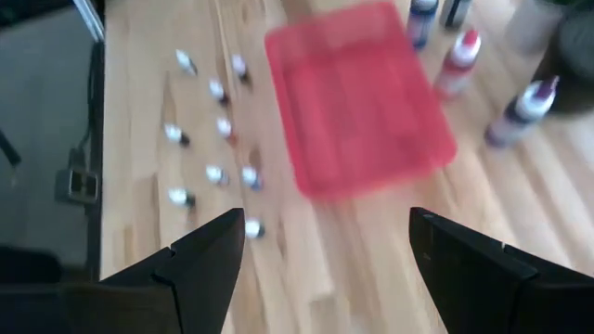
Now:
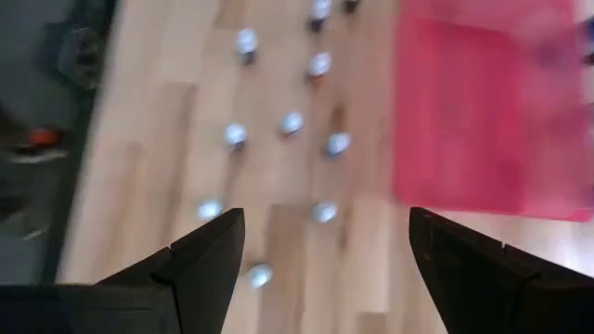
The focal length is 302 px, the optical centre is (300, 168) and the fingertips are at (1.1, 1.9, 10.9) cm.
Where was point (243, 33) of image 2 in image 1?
[168, 130]
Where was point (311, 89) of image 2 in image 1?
[231, 145]
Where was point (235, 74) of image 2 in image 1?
[179, 155]
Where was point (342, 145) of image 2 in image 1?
[263, 175]
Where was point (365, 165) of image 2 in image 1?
[284, 184]
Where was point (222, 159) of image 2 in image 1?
[183, 217]
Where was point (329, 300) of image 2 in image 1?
[283, 298]
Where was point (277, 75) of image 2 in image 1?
[207, 145]
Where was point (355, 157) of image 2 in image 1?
[275, 180]
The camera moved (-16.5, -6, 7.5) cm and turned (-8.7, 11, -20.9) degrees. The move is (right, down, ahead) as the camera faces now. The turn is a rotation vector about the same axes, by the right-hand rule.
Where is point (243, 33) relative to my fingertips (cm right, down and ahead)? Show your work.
In image 1: (168, 130)
Lens distortion: small
Corrected for the turn = (168, 130) rotated by (8.7, -11, 20.9) degrees = (121, 12)
Parallax in x = 121 − 243 = -122 px
Pixels from centre = 121 − 300 = -179 px
Depth = (focal length × move right − pixels from centre × move ahead) / parallax = (302 × (-16.5) − (-179) × 7.5) / (-122) = (-4983 − (-1342.5)) / (-122) = -3640.5 / (-122) = 29.8 cm
Right of the camera = (x − centre x) × depth / focal length = (243 − 300) × 29.8 / 302 = -5.6 cm
Down from the camera = (y − centre y) × depth / focal length = (33 − 168) × 29.8 / 302 = -13.3 cm
Offset = (right, down, depth) − fingertips = (-5.6, -13.3, 29.8) − (1.1, 1.9, 10.9) = (-6.7, -15.2, 18.9) cm
Between the fingers? no
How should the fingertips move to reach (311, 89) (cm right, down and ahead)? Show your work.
In image 1: (231, 145)
Lens distortion: small
Corrected for the turn = (231, 145) rotated by (8.7, -11, 20.9) degrees = (188, 59)
Parallax in x = 188 − 311 = -123 px
Pixels from centre = 188 − 300 = -112 px
Depth = (focal length × move right − pixels from centre × move ahead) / parallax = (302 × (-16.5) − (-112) × 7.5) / (-123) = (-4983 − (-840)) / (-123) = -4143 / (-123) = 33.7 cm
Right of the camera = (x − centre x) × depth / focal length = (311 − 300) × 33.7 / 302 = 1.2 cm
Down from the camera = (y − centre y) × depth / focal length = (89 − 168) × 33.7 / 302 = -8.8 cm
Offset = (right, down, depth) − fingertips = (1.2, -8.8, 33.7) − (1.1, 1.9, 10.9) = (0.1, -10.7, 22.8) cm
Between the fingers? no
